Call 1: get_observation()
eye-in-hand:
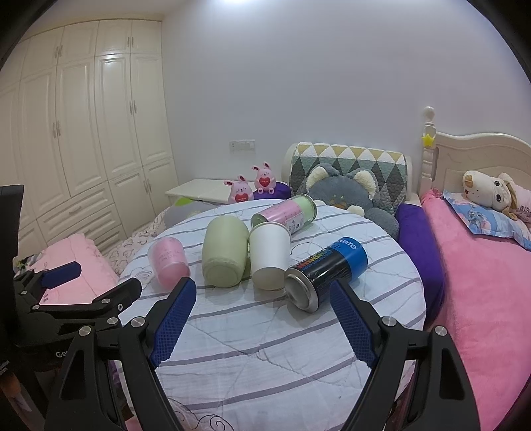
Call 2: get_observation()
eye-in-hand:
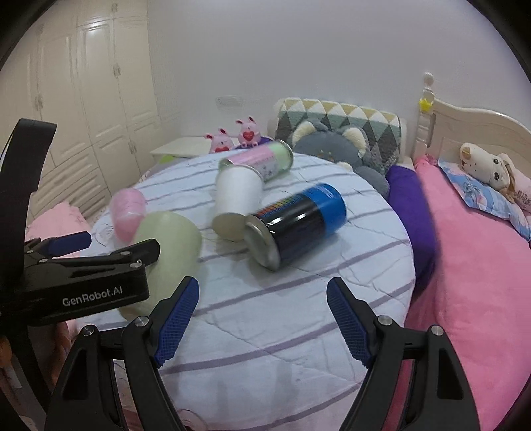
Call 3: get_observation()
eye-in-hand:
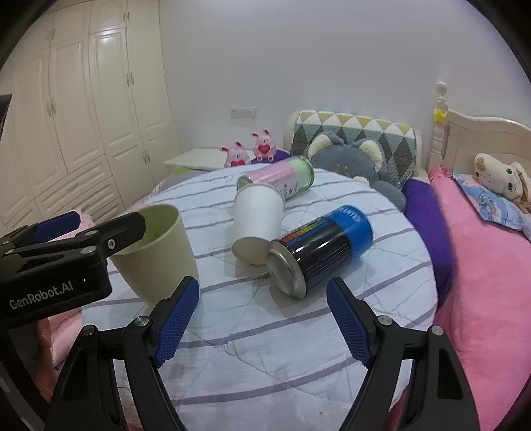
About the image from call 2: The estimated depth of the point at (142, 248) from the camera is 13 cm.
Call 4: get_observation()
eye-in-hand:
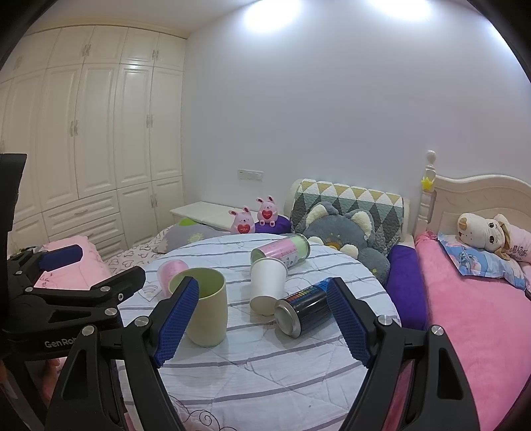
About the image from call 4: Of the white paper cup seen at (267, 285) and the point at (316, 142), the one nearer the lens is the white paper cup seen at (267, 285).
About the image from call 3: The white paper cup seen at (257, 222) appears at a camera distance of 23 cm.
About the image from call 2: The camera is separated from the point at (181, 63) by 118 cm.
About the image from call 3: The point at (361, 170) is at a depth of 76 cm.
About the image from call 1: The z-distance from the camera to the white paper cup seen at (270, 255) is 28 cm.
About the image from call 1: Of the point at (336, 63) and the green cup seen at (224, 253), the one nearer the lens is the green cup seen at (224, 253).
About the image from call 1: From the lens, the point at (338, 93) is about 93 cm away.
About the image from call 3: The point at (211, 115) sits 146 cm from the camera.
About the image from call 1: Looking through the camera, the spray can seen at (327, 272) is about 23 cm away.
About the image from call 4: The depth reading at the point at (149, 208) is 181 cm.
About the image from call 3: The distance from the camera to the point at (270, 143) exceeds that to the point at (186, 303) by 83 cm.
